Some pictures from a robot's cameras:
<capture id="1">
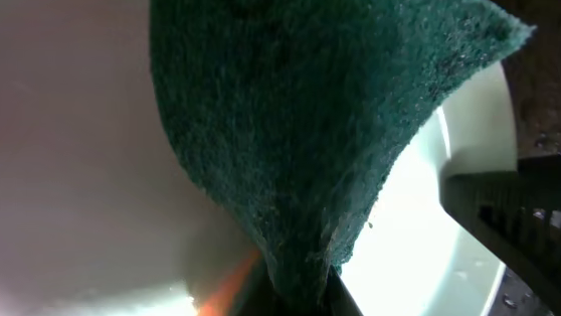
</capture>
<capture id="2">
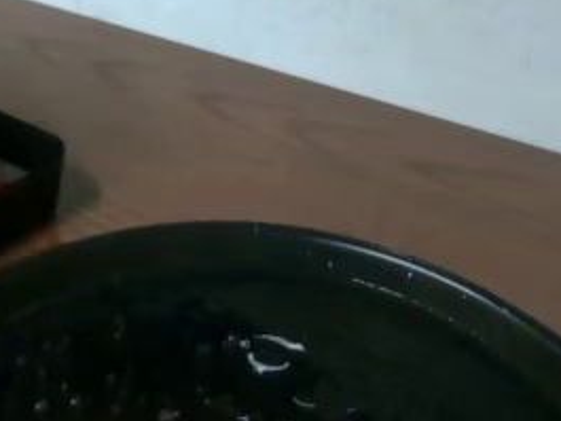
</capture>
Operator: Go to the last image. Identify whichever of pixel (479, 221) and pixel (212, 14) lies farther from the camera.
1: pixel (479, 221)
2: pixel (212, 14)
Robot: 2
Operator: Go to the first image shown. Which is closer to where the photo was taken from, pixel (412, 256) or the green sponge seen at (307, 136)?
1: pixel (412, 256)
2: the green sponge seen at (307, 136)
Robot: 2
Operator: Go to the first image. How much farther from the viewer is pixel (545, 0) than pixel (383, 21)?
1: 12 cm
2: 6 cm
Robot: 2
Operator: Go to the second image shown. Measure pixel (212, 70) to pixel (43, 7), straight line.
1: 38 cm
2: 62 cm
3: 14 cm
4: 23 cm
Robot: 4
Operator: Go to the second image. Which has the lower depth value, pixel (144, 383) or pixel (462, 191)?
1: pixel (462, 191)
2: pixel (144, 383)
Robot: 2
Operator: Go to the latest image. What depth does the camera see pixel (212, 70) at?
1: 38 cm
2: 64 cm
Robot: 2
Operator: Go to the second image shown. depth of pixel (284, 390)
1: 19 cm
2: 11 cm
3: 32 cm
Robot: 3
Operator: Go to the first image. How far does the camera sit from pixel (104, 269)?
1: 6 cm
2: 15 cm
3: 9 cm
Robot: 3
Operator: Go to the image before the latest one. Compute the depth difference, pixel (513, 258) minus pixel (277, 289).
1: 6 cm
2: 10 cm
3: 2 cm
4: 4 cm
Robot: 3
